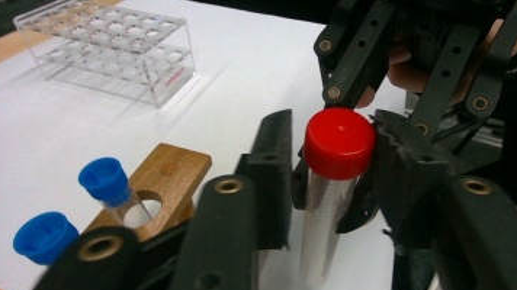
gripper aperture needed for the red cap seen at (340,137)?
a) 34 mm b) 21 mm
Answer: b
